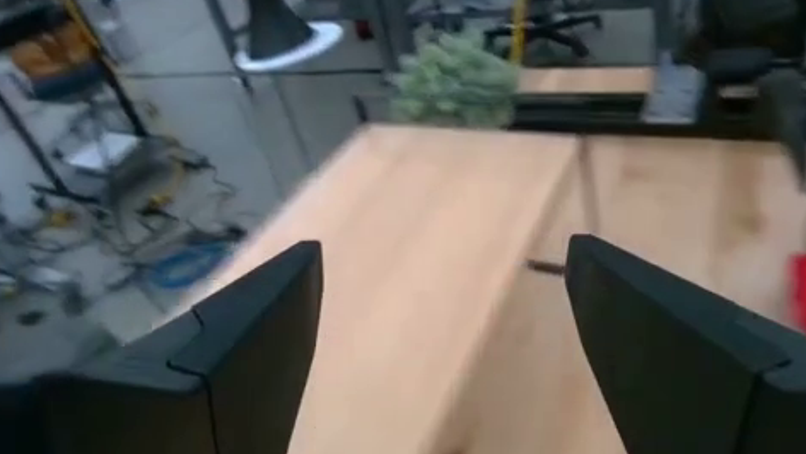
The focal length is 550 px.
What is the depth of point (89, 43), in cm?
278.2
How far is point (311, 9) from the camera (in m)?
3.026
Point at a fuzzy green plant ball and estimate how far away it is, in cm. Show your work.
Pixel: (453, 81)
Opposite edges: (397, 72), (518, 82)
Span in pixels = √((518 − 397)² + (82 − 72)²) = 121 px
True span ≈ 14.5 cm
Depth = focal length × true span ÷ span in pixels = 550 × 14.5 ÷ 121 = 65.9 cm
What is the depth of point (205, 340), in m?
0.065
